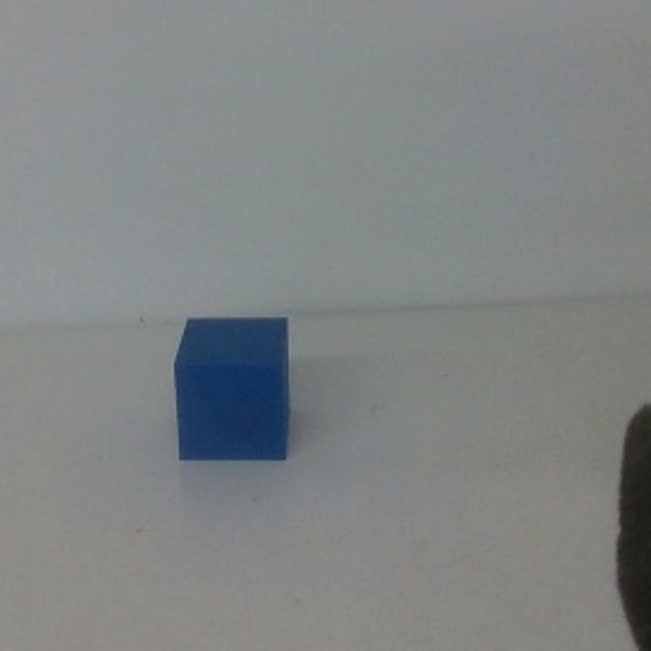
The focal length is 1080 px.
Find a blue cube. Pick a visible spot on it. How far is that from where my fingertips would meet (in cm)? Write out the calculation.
Where the fingertips would meet: pixel (302, 503), depth ≈ 11.9 cm
Blue cube: pixel (232, 351), depth ≈ 51.0 cm
Forward = object depth - fingertip depth = 51.0 - 11.9 = 39.1 cm
Right of the fingertips ≈ -2.0 cm
Down from the fingertips ≈ 3.0 cm
Total distance = sqrt(forward^2 + right^2 + down^2) = sqrt(39.1^2 + (-2.0)^2 + 3.0^2) = 39.3 cm
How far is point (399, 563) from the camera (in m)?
0.442
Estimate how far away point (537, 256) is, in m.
0.666
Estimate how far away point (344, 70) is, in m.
0.623
